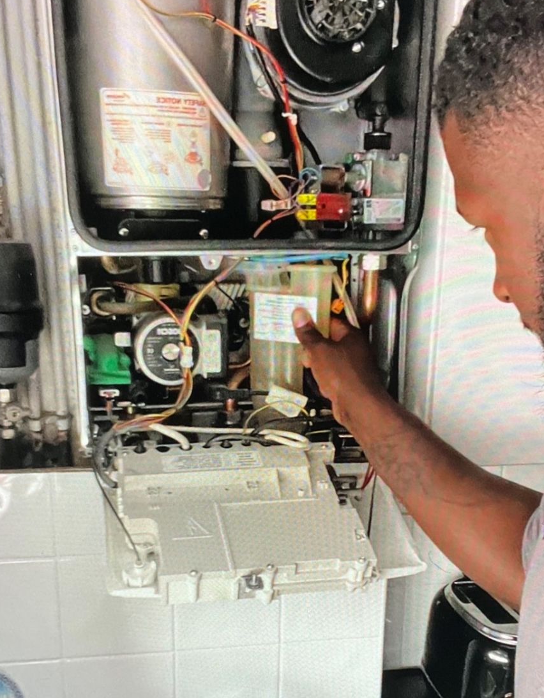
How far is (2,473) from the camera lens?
3.30 feet

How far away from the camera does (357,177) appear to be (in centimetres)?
95

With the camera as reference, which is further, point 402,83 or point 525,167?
point 402,83

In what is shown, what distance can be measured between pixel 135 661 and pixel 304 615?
0.83 feet

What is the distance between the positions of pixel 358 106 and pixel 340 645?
76cm

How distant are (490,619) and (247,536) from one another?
0.40 metres

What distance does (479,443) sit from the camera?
1.07 metres

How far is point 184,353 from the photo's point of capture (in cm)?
97

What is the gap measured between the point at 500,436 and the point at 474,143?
57 cm

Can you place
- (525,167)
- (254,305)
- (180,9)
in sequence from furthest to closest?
(254,305) → (180,9) → (525,167)

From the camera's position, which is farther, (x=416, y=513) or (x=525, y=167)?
(x=416, y=513)

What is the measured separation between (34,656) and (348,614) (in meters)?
0.46

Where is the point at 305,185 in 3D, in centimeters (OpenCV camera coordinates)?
(4, -21, 95)

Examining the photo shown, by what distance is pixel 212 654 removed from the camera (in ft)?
3.51

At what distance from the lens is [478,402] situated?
3.46 ft

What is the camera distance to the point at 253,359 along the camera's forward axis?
1.04 m

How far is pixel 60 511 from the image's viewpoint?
1034 mm

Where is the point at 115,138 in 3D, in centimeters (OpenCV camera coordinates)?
(-17, -23, 83)

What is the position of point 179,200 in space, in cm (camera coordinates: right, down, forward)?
(-11, -17, 87)

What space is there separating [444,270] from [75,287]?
0.48 meters

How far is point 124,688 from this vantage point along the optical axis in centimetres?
108

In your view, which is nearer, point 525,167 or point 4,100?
point 525,167

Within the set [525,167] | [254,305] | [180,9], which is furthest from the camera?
[254,305]
